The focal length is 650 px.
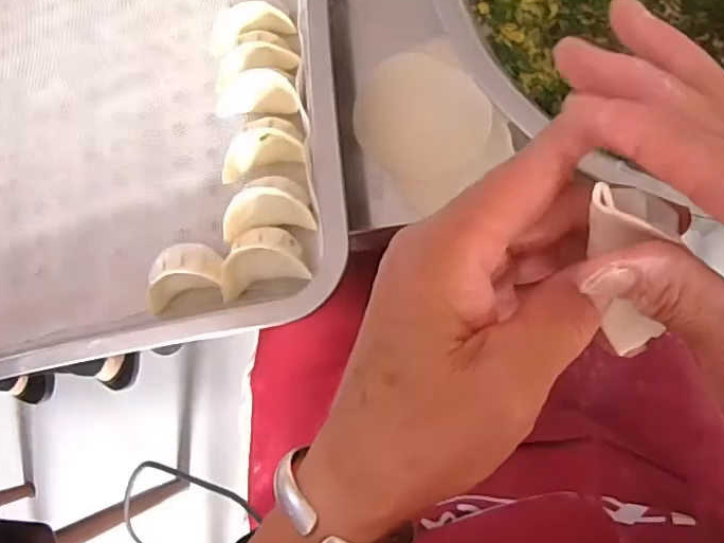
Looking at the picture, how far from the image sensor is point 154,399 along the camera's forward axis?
108.3 centimetres

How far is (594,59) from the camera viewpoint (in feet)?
0.559

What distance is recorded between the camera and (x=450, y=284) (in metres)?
0.173

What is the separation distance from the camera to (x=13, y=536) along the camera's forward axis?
623 mm

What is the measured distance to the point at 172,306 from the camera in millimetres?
396

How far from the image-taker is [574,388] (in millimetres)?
401
